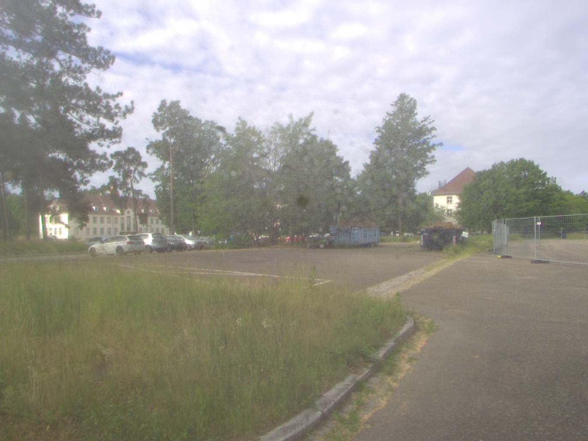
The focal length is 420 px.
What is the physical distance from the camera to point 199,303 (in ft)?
18.2

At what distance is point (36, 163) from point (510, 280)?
2089 cm

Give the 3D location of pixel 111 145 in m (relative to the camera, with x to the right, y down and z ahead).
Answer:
(-9.63, -3.79, 21.59)

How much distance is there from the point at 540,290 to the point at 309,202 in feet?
82.9

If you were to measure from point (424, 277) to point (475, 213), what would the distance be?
6156 centimetres

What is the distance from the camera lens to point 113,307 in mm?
5667

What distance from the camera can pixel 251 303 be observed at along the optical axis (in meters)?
6.00

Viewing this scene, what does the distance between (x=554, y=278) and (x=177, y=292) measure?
1235 cm

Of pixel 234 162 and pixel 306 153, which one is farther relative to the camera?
pixel 234 162

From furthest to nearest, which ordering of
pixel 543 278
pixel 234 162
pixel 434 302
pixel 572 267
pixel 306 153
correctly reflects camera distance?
pixel 234 162 → pixel 306 153 → pixel 572 267 → pixel 543 278 → pixel 434 302

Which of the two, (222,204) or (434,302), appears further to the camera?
(222,204)

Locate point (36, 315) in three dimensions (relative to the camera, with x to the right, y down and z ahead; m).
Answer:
(-3.63, 1.28, 5.63)

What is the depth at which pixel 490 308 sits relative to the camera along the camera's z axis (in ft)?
27.6

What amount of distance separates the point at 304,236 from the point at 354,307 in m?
27.0

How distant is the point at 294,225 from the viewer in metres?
33.5

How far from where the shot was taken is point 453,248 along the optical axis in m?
27.2

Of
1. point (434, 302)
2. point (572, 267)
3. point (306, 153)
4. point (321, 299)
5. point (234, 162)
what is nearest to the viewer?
point (321, 299)

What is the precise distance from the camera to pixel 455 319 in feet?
24.5

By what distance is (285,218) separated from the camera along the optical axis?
105 ft

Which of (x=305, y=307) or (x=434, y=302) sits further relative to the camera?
(x=434, y=302)

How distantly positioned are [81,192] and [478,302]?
4823cm

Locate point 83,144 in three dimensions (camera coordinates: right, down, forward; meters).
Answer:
(-9.75, -3.40, 18.94)

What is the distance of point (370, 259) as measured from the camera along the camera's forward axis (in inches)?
827
